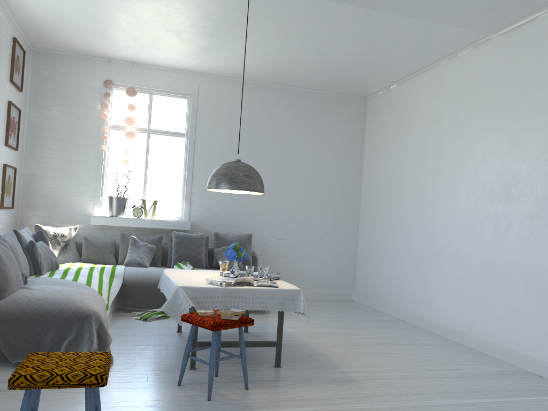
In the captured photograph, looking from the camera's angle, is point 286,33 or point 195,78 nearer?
point 286,33

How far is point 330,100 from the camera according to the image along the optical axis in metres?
8.48

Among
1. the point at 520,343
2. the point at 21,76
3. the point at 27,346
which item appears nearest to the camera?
the point at 27,346

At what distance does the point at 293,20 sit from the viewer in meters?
5.55

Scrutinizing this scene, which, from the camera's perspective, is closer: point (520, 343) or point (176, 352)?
point (176, 352)

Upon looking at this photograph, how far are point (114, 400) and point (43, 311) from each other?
3.76 ft

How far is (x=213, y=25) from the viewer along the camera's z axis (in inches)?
230

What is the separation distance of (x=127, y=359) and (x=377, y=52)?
4.89 m

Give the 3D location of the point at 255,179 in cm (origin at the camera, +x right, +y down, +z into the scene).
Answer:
(-18, -34, 461)

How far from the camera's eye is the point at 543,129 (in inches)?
188

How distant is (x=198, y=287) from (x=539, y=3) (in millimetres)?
4339

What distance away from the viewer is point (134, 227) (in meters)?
7.55

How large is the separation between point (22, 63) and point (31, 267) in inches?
121

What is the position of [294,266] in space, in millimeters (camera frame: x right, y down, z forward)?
(351, 912, 8302)

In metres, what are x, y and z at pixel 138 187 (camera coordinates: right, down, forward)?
(-2.18, -0.44, 7.64)

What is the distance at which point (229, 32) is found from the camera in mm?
6049

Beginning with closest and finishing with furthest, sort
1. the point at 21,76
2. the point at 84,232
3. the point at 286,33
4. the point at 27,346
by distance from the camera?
the point at 27,346 → the point at 286,33 → the point at 21,76 → the point at 84,232

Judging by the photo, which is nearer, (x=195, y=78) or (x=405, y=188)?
(x=405, y=188)

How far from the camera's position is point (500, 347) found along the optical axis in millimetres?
5122

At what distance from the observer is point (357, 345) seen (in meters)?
5.30

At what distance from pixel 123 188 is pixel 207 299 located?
4.12 metres

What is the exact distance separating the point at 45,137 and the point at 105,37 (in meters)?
1.84

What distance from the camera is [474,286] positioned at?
5.59 metres
